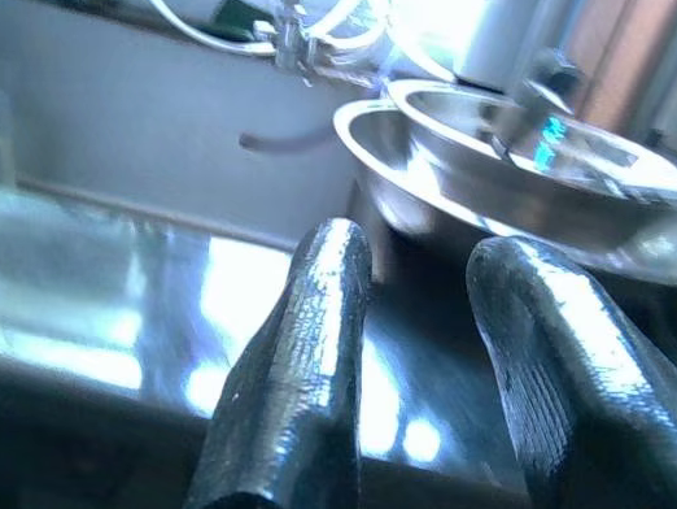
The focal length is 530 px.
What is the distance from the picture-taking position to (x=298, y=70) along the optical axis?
17.75 inches

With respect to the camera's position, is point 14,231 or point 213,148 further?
point 213,148

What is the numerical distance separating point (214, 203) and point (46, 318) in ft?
1.696

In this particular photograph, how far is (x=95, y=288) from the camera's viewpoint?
0.161m

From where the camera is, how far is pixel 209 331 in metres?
0.156

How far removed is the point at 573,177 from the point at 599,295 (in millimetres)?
230

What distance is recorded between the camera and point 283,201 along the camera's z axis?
638 mm

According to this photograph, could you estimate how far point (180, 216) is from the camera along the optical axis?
664 mm

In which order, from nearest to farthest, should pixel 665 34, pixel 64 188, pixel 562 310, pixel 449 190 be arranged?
pixel 562 310, pixel 449 190, pixel 665 34, pixel 64 188

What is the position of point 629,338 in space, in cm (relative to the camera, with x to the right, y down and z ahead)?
(3.5, 1.0, 6.3)

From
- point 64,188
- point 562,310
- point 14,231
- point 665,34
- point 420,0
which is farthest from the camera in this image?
point 64,188

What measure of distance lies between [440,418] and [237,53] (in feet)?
1.651

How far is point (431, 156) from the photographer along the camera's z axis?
8.54 inches

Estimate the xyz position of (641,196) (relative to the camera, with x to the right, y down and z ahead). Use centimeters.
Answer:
(11.1, -2.1, 18.7)

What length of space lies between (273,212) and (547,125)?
1.369 feet

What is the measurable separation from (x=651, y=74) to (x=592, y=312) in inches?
14.49

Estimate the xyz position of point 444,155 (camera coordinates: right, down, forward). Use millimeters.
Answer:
(43, -41, 210)

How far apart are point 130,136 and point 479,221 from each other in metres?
0.550

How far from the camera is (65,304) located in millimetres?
152

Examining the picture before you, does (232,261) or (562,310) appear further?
(232,261)

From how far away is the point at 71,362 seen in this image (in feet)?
0.443

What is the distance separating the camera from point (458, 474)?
13.1 cm
